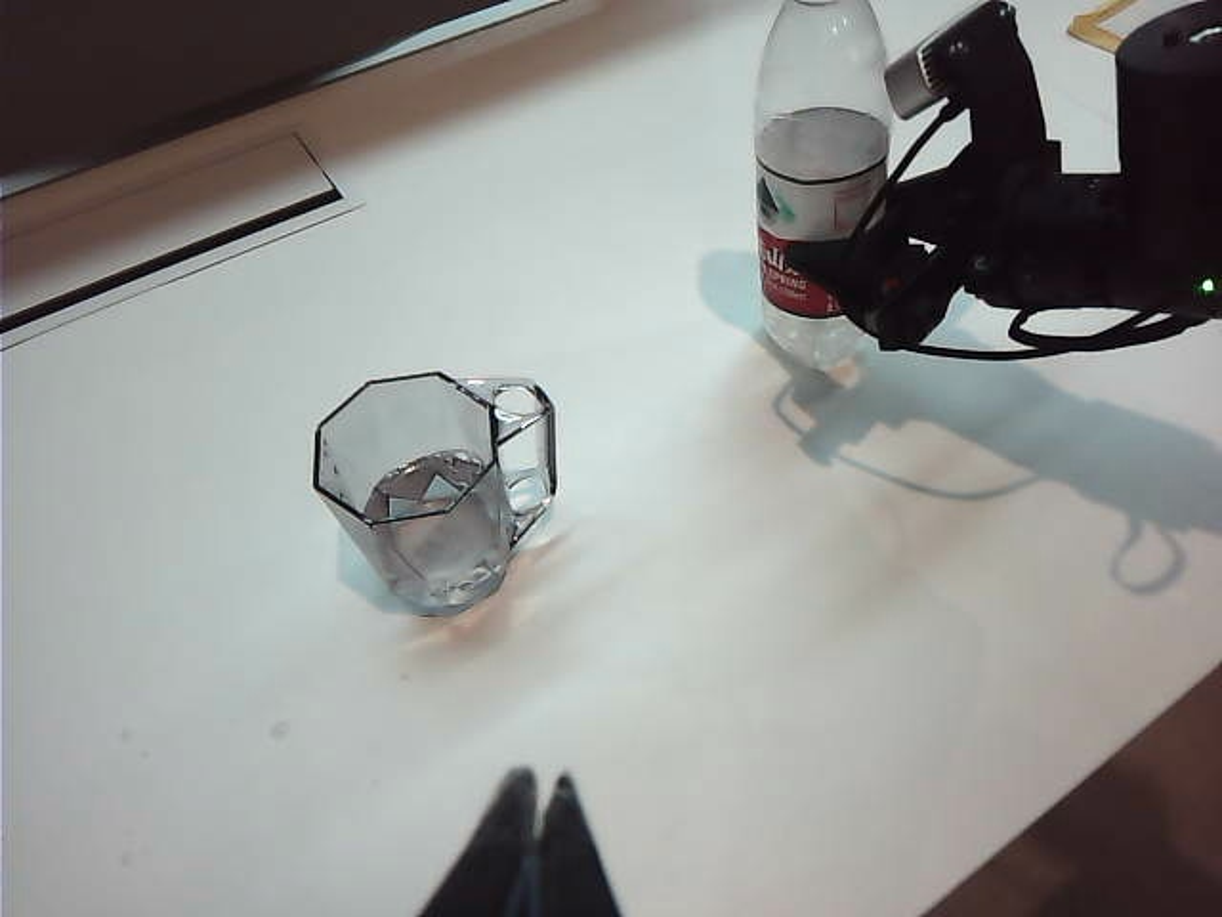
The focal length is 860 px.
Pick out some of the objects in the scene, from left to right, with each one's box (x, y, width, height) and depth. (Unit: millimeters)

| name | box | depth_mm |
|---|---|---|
| black monitor | [0, 0, 523, 195] | 603 |
| clear glass mug | [313, 373, 245, 242] | 451 |

